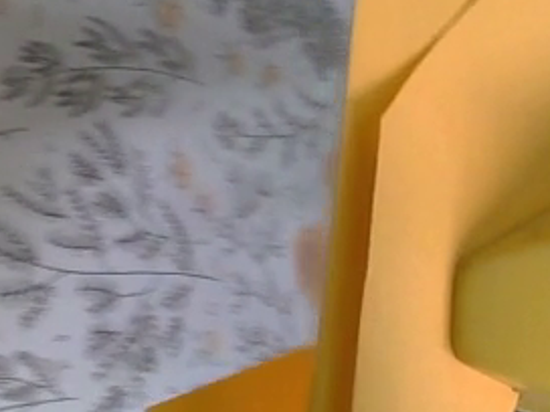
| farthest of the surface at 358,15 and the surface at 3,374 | surface at 3,374 |
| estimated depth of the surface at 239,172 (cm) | 34.0 |
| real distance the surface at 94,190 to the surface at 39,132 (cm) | 2.9 |
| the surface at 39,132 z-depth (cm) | 24.2 |
